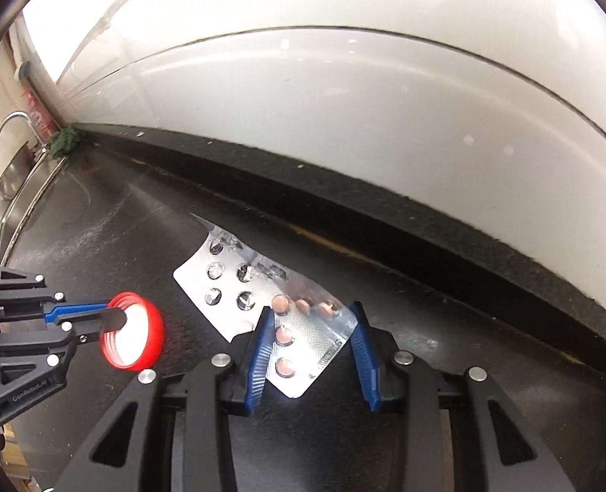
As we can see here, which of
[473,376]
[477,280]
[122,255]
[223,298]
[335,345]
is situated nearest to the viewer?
[473,376]

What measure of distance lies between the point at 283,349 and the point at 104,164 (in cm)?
36.5

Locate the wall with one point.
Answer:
(351, 126)

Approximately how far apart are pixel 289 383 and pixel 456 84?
0.493ft

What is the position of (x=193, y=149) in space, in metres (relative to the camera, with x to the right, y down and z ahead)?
(-0.083, -0.073, 0.167)

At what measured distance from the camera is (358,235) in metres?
0.132

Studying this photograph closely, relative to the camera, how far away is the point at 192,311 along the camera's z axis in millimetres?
149

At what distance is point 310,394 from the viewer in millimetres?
112

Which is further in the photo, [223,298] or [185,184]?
[185,184]

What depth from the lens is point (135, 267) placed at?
0.174 m

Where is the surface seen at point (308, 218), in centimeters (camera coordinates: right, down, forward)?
(0.3, -1.6, 14.6)

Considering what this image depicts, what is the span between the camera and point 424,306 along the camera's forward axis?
12.3 centimetres

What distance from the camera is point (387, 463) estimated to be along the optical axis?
0.087 meters

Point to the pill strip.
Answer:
(263, 301)

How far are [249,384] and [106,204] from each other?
0.277m

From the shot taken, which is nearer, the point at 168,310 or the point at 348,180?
the point at 348,180

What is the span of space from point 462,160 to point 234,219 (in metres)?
0.148

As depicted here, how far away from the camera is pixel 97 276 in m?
0.176

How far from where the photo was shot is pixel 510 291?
8.8cm
